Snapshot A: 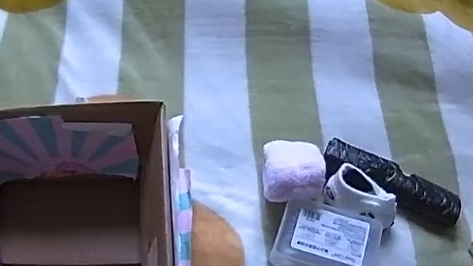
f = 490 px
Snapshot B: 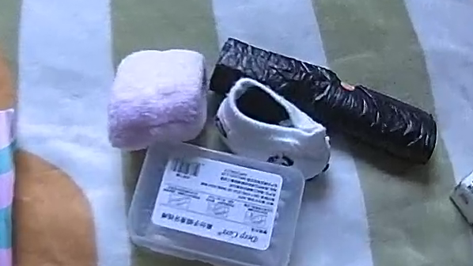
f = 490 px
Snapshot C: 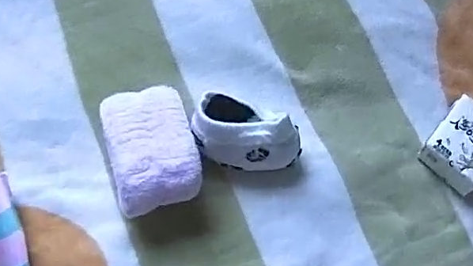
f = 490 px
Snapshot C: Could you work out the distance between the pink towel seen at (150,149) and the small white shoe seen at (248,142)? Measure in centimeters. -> Straight line: 5.7 centimeters.
